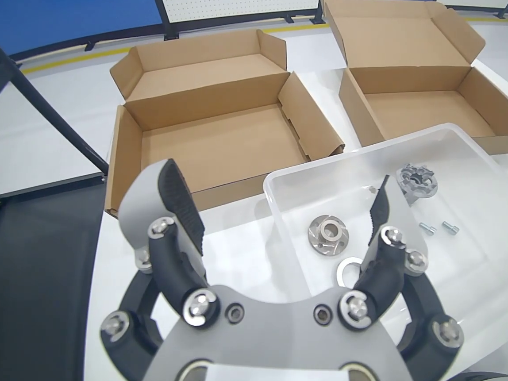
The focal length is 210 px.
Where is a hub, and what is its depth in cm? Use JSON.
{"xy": [326, 233], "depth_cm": 30.4}
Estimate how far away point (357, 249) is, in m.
0.292
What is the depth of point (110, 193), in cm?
26.6
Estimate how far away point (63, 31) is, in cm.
148.5
